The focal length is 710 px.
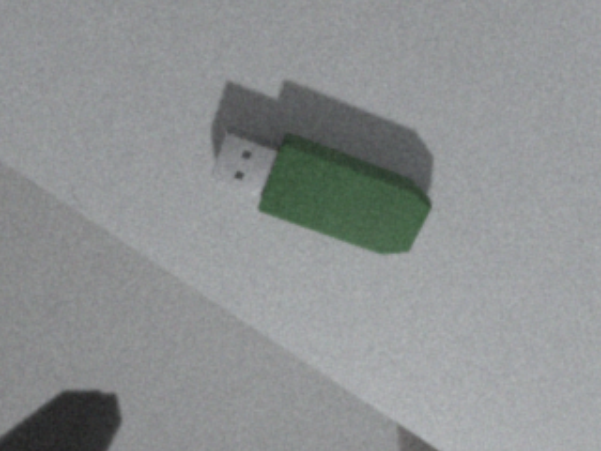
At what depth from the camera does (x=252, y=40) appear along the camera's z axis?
0.496 ft

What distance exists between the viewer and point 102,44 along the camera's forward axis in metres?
0.15

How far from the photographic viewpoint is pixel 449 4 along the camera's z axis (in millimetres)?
144

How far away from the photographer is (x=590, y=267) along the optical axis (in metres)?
0.17

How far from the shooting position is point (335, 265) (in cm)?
17.6

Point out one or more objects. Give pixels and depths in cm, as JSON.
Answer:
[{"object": "USB stick", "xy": [325, 190], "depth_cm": 15.8}]

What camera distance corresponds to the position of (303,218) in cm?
16.2
